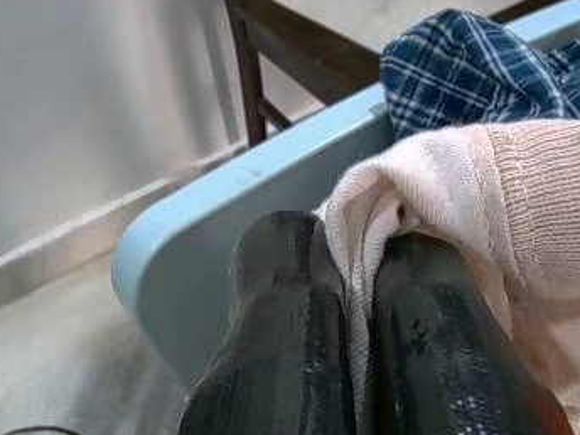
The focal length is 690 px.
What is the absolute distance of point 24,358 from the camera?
1040 millimetres

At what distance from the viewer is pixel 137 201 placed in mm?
1169

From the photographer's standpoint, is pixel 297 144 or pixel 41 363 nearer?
pixel 297 144

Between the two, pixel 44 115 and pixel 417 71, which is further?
pixel 44 115

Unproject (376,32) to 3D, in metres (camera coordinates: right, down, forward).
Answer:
(0.110, -0.235, 0.860)

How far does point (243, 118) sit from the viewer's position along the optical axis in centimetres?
123.0

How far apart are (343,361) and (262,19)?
35.17 inches

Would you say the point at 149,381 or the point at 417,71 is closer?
the point at 417,71

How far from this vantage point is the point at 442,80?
33.4 centimetres

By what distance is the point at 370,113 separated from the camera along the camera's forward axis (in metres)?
0.352

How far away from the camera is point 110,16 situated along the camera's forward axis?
100.0 centimetres

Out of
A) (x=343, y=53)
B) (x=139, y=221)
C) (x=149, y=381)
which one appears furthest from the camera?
(x=149, y=381)

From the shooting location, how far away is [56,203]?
109.6cm

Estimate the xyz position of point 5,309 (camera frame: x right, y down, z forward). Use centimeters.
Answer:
(-46.9, 15.2, 111.8)

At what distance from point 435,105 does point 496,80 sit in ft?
0.113

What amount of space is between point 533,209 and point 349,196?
0.024 m

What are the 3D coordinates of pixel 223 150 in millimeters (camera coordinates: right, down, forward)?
(-123, -120, 1238)

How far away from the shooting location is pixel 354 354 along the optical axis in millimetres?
77

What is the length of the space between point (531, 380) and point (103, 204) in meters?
1.139

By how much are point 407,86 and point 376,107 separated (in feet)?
0.072

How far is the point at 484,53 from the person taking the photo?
319 millimetres

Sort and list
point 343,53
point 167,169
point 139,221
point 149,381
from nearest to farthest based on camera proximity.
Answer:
point 139,221 → point 343,53 → point 149,381 → point 167,169

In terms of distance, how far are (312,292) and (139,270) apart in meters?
0.251
